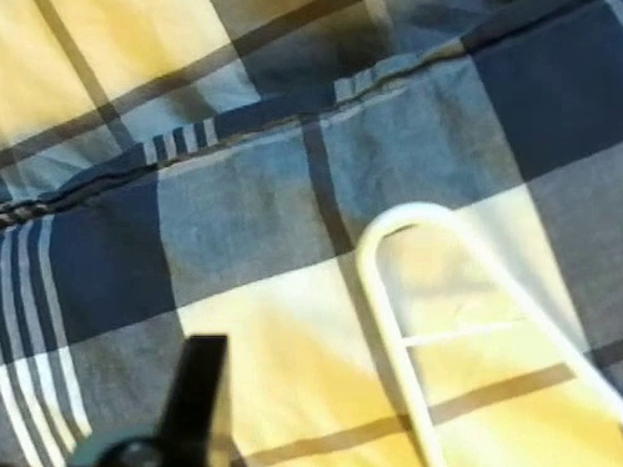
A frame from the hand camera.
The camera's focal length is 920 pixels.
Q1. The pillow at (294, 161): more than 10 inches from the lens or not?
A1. Yes.

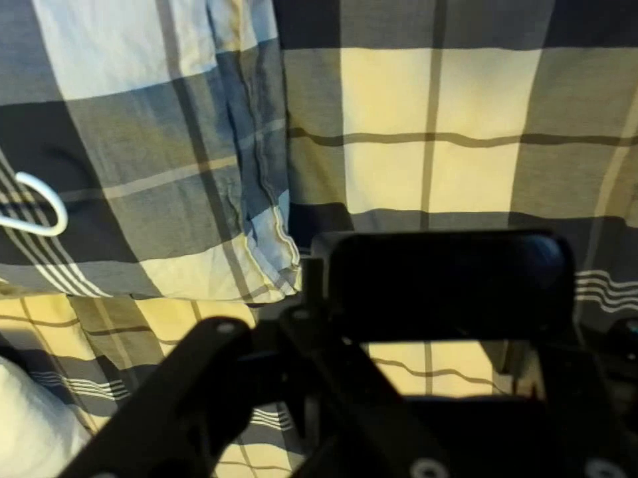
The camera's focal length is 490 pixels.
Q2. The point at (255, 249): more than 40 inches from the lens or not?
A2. No.

